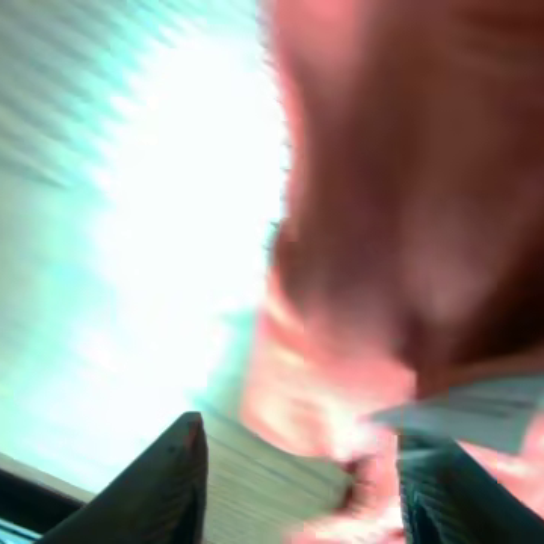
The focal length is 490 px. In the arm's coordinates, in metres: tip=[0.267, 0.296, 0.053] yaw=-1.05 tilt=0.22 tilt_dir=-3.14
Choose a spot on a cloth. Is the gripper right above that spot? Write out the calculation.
Cloth: pixel (534, 227)
Spot straight below the gripper: (322, 266)
Offset right in the image ≈ 0.055 m
Offset up in the image ≈ 0.018 m
Image right, in the arm's axes = (cos(yaw), sin(yaw)) = (cos(-1.05), sin(-1.05)) = (0.498, -0.867)
Image up, in the arm's axes = (-sin(yaw), cos(yaw)) = (0.867, 0.498)
Move = offset right · image right + offset up · image up = 0.055 · (0.498, -0.867) + 0.018 · (0.867, 0.498) = (0.043, -0.039) m
Goal = tip + move = (0.267, 0.296) + (0.043, -0.039) = (0.310, 0.257) m
Length of the move = √(0.043² + (-0.039)²) = 0.058 m
Lined up (within 0.02 m)? 0.058 ≥ 0.02, so no
